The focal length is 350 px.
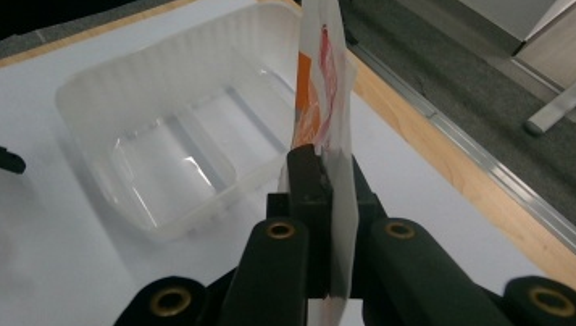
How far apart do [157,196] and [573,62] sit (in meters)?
1.837

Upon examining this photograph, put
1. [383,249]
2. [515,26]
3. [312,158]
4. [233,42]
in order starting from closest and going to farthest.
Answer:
[383,249], [312,158], [233,42], [515,26]

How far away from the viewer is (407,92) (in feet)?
4.309

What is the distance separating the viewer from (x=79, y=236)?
0.310 meters

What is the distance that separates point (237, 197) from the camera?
331mm

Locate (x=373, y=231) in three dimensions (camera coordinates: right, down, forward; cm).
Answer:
(1.7, 1.4, 7.2)

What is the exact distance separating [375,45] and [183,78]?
48.70 inches

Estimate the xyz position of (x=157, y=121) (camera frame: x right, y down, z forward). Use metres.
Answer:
(-0.139, -0.044, 0.372)

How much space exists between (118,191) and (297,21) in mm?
241

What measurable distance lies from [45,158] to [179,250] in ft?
0.551

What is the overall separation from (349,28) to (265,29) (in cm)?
120.5

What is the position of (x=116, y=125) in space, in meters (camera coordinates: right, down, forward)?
(-0.169, -0.038, 0.345)

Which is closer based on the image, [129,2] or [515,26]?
[129,2]

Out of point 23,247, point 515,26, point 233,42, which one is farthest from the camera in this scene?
point 515,26

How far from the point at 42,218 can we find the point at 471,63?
1.552 meters

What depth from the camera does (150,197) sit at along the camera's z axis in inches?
13.15

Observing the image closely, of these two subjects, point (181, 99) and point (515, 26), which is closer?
point (181, 99)

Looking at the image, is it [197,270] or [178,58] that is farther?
[178,58]

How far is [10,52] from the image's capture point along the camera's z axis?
117.7 cm

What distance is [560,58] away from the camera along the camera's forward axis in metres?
1.493

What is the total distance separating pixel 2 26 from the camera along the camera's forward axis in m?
1.083

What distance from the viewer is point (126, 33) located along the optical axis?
1.467ft

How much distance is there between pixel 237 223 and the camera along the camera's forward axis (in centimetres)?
32.9
